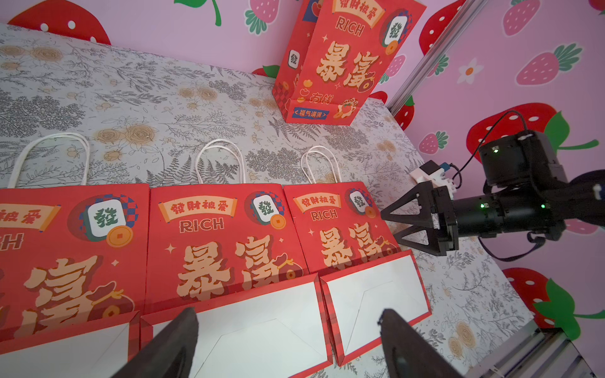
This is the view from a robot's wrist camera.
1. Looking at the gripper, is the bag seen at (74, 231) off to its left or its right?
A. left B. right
A
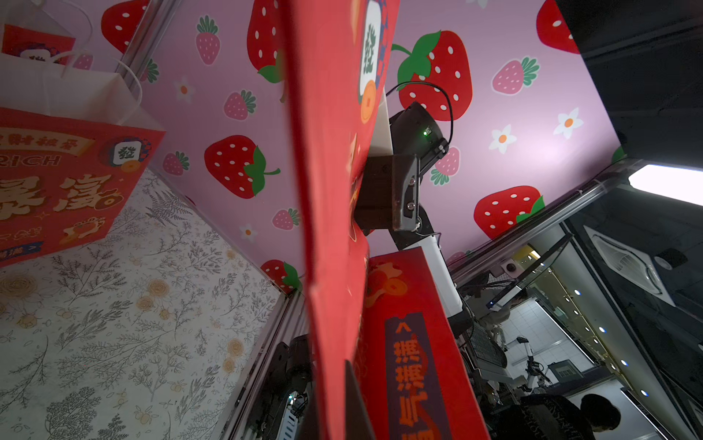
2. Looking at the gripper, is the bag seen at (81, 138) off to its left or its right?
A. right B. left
B
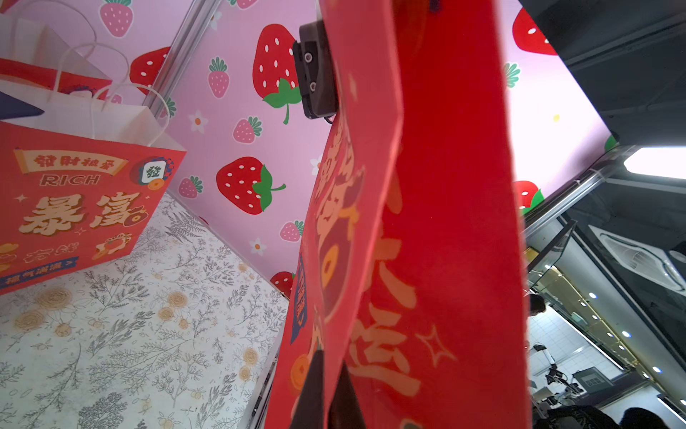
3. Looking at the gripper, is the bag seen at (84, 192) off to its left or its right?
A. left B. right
A
